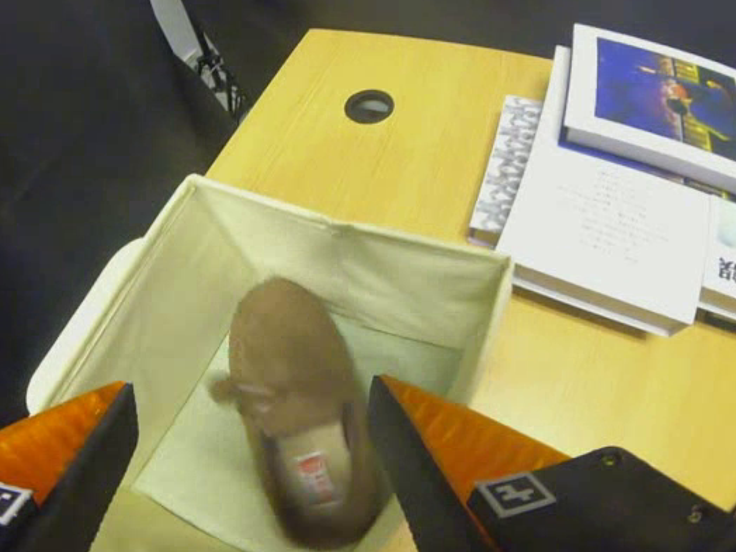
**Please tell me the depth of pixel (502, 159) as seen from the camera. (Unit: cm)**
39.3 centimeters

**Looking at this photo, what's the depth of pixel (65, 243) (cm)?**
66.7 centimeters

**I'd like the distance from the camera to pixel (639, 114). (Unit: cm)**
30.8 centimeters

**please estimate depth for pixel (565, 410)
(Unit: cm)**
32.6 centimeters

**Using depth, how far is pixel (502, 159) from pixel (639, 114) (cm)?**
13.8 centimeters

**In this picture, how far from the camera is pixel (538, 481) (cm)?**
8.6 centimeters

